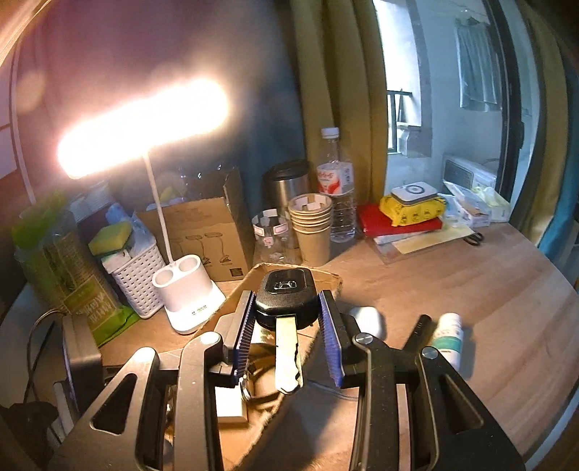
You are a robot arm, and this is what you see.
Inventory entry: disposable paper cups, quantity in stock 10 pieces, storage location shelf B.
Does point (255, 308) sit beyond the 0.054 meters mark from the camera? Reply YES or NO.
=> YES.
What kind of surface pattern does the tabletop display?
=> A wood-grain pattern.
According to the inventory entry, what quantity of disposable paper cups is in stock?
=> 10 pieces.
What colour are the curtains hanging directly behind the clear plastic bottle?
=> The curtains behind the bottle are an olive-brown colour.
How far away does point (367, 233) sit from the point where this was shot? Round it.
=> 0.41 meters.
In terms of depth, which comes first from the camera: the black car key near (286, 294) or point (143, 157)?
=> The black car key near (286, 294).
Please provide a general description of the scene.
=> A black gripper holds a car key above a cluttered table, with an open cardboard box beneath it. A bright lamp stands to the left, while paper cups, a clear bottle and several packets are arranged towards the back. Curtains and a glazed area with a view beyond form the background.
